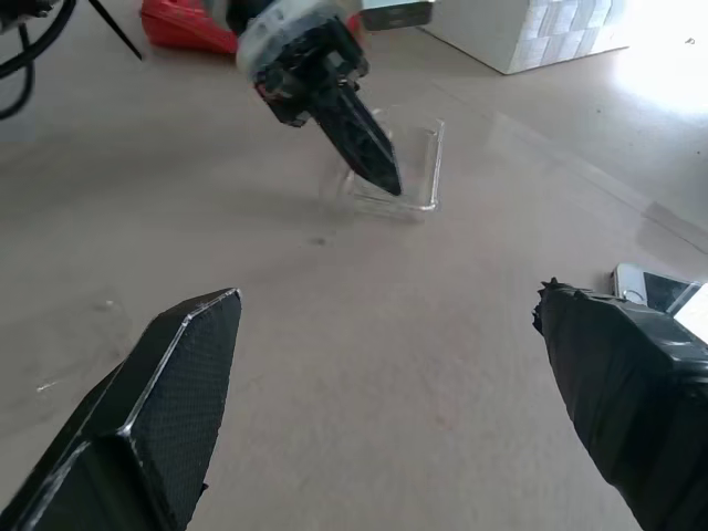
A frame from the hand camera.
Estimate the distance from the camera to the spot at pixel (405, 309). 226 mm
Identify whichever of the spot at pixel (505, 143) and the spot at pixel (699, 230) lies farther from the camera. The spot at pixel (505, 143)
Is the spot at pixel (97, 409) at a shallower depth than the spot at pixel (423, 168)? Reply YES or NO. YES
I need the actual distance from the spot at pixel (423, 168) to the spot at pixel (97, 409), not the on-screen one. 285 mm
How far apart are the spot at pixel (614, 41) and the spot at pixel (405, 309) in real space, point to point? 477 mm
Quick one: depth of the spot at pixel (614, 41)? 496 mm
How far from the camera would you say the spot at pixel (170, 420) is? 66 mm
